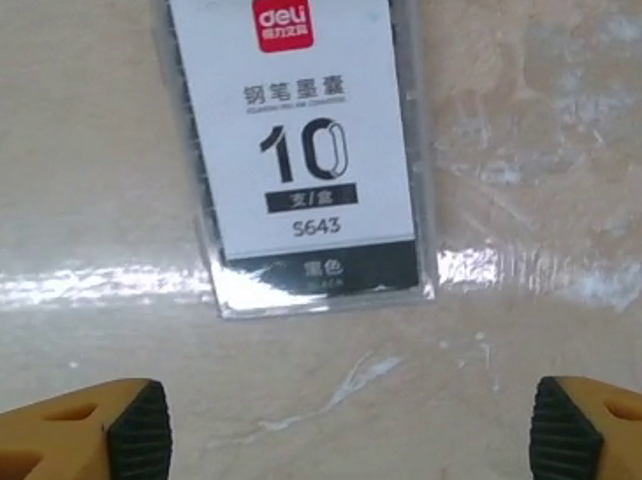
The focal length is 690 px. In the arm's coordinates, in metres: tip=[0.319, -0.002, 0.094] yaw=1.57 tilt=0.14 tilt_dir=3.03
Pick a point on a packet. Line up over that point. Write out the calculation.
Packet: pixel (298, 118)
Spot straight below the gripper: (354, 219)
Offset right in the image: about -0.012 m
Offset up in the image: about 0.025 m
Image right, in the arm's axes = (cos(yaw), sin(yaw)) = (cos(1.57), sin(1.57)) = (0.001, 1.000)
Image up, in the arm's axes = (-sin(yaw), cos(yaw)) = (-1.000, 0.001)
Move = offset right * image right + offset up * image up = -0.012 * (0.001, 1.000) + 0.025 * (-1.000, 0.001) = (-0.025, -0.012) m
New position = tip + move = (0.319, -0.002) + (-0.025, -0.012) = (0.294, -0.014) m
Length of the move = sqrt((-0.025)^2 + (-0.012)^2) = 0.028 m
Lined up before moving (within 0.02 m)? 0.028 >= 0.02, so no
